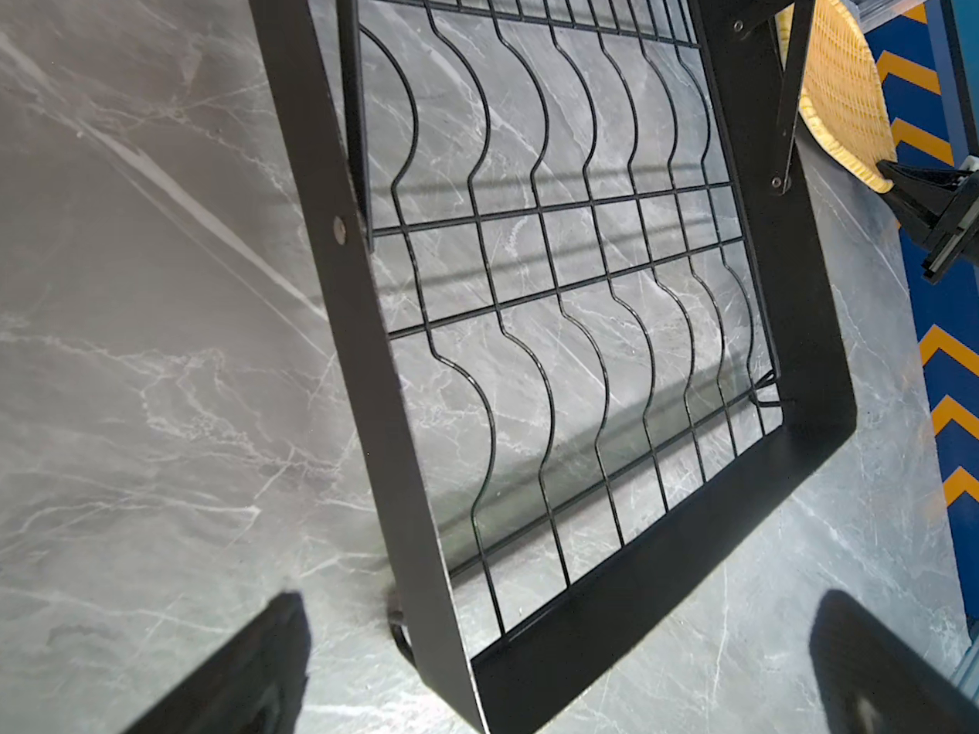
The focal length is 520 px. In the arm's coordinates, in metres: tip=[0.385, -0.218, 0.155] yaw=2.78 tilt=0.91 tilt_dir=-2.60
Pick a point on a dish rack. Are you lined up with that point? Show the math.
Dish rack: at (565, 242)
Going straight down, the gripper lands at: (409, 554)
Gap right in the picture ≈ 0.098 m
Gap up in the picture ≈ 0.127 m
Picture right, in the arm's axes = (cos(yaw), sin(yaw)) = (cos(2.78), sin(2.78)) = (-0.935, 0.354)
Picture up, in the arm's axes = (-sin(yaw), cos(yaw)) = (-0.354, -0.935)
Move = gap right × picture right + gap up × picture up = 0.098 × (-0.935, 0.354) + 0.127 × (-0.354, -0.935) = (-0.137, -0.084) m
New position = tip + move = (0.385, -0.218) + (-0.137, -0.084) = (0.248, -0.302) m
Length of the move = √((-0.137)² + (-0.084)²) = 0.161 m
Lined up (within 0.02 m)? 0.161 ≥ 0.02, so no
